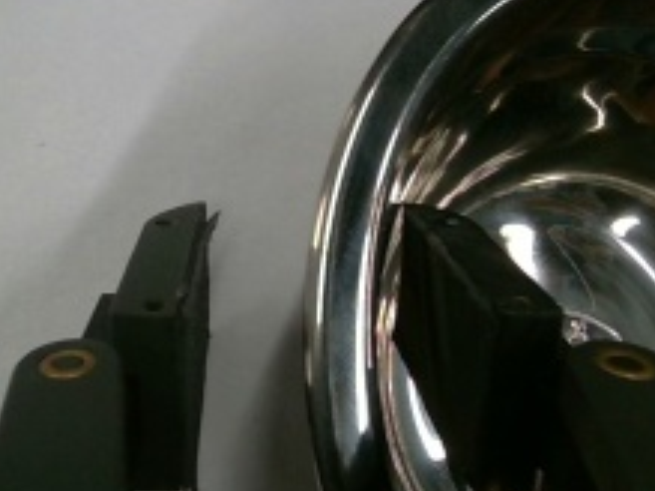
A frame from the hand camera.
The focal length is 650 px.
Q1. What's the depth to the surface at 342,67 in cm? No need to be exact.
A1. 14cm

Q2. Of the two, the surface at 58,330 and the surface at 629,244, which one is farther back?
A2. the surface at 629,244

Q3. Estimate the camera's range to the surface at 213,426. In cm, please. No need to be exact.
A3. 11cm

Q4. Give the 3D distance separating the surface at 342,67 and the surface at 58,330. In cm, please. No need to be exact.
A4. 8cm

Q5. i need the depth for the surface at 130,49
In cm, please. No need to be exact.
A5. 12cm

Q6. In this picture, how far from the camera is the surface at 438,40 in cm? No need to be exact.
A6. 8cm

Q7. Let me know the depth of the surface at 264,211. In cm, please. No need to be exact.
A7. 12cm

